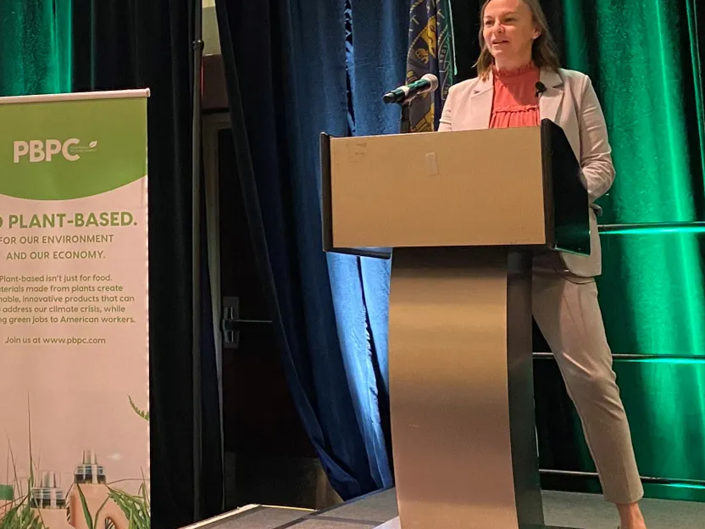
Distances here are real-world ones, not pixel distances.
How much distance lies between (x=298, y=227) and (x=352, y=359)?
530 millimetres

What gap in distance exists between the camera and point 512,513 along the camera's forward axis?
1.51 m

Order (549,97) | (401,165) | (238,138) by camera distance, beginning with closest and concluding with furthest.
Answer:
(401,165) < (549,97) < (238,138)

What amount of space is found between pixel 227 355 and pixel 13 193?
1495mm

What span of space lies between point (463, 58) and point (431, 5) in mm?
213

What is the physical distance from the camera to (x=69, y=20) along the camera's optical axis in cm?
358

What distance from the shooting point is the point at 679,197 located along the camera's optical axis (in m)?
2.57

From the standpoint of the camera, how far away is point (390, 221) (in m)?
1.54

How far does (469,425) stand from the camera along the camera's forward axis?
5.05 feet

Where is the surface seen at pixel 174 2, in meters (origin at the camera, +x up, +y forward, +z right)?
(1.00, 3.25, -0.68)

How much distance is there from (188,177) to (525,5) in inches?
68.1

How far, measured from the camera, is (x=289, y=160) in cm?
317

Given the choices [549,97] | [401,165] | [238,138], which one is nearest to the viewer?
[401,165]

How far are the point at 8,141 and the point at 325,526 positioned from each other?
1.29 meters

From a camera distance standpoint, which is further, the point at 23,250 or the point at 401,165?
the point at 23,250

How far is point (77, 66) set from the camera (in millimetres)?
3453

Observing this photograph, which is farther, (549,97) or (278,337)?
(278,337)

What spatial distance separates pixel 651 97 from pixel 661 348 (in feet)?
2.60

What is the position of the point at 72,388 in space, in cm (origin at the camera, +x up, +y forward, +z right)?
(-30, 208, -68)

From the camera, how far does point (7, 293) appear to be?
7.03 ft

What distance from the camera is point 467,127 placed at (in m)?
1.92

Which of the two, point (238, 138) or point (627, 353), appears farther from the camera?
point (238, 138)

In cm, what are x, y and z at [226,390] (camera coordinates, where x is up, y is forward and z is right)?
(-52, 351, -52)
